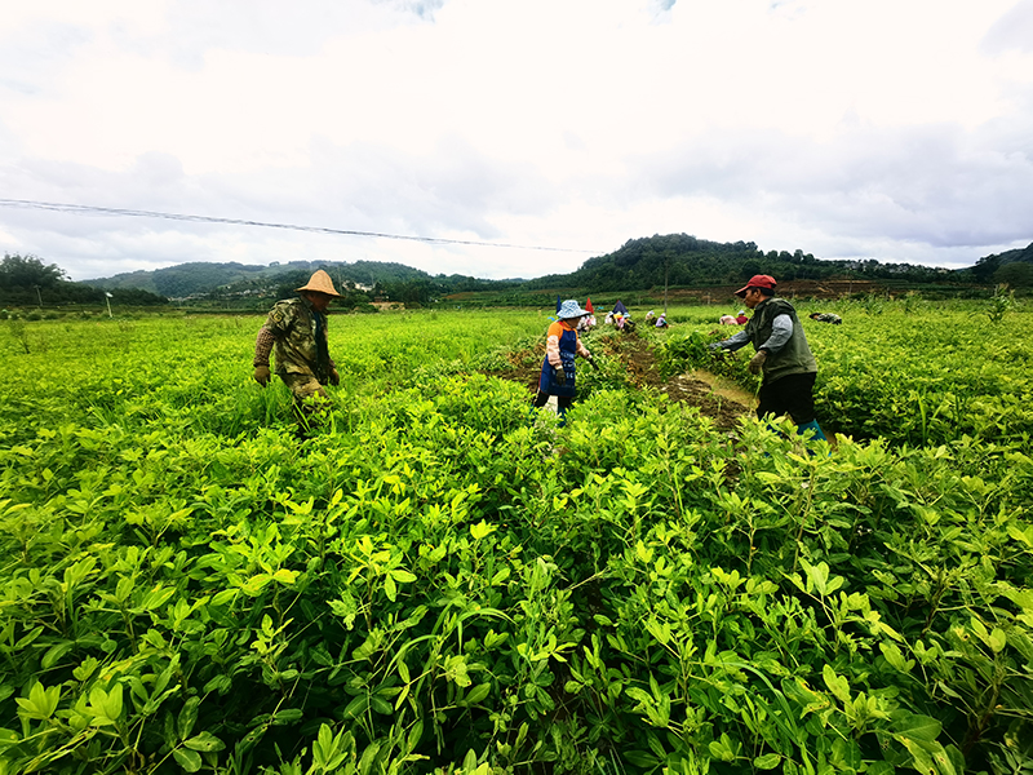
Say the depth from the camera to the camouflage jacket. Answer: Its depth is about 12.7 ft.
